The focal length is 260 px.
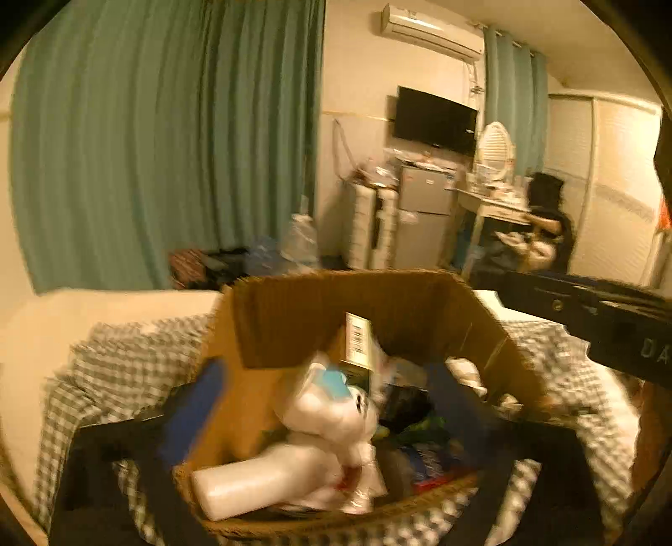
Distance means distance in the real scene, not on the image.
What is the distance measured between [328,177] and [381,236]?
623 mm

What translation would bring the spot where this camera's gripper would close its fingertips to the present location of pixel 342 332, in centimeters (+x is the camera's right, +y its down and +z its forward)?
(1.7, 1.1, 14.1)

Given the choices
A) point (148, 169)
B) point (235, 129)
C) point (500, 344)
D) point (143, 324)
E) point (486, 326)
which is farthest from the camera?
point (235, 129)

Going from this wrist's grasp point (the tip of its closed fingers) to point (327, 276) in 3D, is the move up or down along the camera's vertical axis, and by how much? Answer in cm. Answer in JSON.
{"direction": "up", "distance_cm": 4.7}

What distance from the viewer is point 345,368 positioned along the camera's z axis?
0.749 ft

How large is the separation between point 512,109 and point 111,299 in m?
2.798

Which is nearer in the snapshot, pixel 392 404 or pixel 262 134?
pixel 392 404

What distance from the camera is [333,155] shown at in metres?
1.716

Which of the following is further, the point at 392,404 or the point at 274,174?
the point at 274,174

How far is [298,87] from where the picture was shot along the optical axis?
57.01 inches

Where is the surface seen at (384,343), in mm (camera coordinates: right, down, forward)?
(76, 72, 331)

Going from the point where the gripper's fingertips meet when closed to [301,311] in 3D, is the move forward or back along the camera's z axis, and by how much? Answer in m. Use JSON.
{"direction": "forward", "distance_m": 0.158}

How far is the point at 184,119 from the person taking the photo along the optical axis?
4.223 feet

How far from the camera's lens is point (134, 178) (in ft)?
2.871

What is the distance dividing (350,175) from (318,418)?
6.162 feet

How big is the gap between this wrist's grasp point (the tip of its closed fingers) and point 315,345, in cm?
19.2

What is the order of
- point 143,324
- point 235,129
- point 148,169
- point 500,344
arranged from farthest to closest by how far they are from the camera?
point 235,129 → point 148,169 → point 143,324 → point 500,344

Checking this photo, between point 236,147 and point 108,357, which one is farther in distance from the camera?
point 236,147

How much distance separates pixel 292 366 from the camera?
0.334 meters

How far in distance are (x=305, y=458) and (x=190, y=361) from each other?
0.838 ft

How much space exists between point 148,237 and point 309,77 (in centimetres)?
153.3

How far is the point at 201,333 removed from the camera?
0.362m

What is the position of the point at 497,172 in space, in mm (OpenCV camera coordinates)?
(1438, -975, 1673)

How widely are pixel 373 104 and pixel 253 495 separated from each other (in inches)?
82.02

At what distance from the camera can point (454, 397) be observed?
8.4 cm

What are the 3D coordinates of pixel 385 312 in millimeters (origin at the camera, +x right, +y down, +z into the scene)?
(71, 29, 306)

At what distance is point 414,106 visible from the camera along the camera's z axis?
1.476 meters
